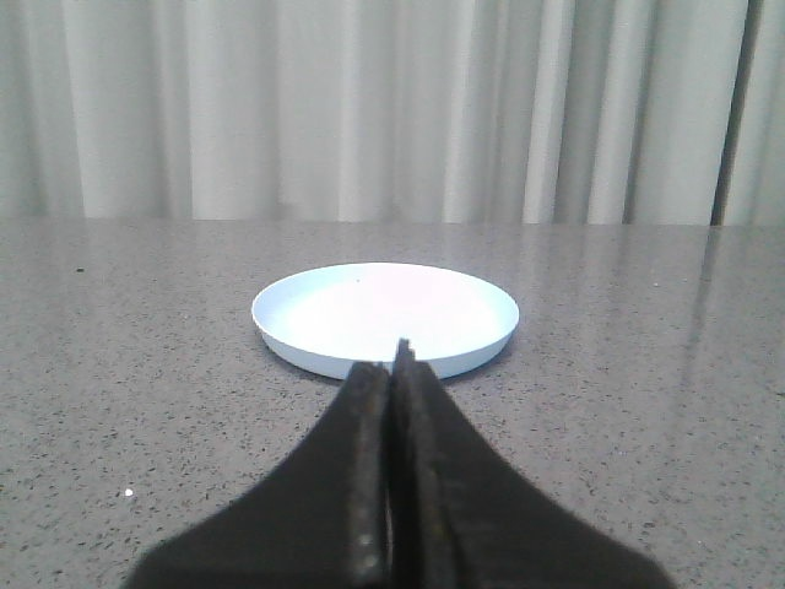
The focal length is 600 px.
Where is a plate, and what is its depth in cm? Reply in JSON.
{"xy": [384, 317], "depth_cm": 45.2}
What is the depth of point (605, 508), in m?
0.26
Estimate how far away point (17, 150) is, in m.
0.73
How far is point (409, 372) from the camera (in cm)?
11.5
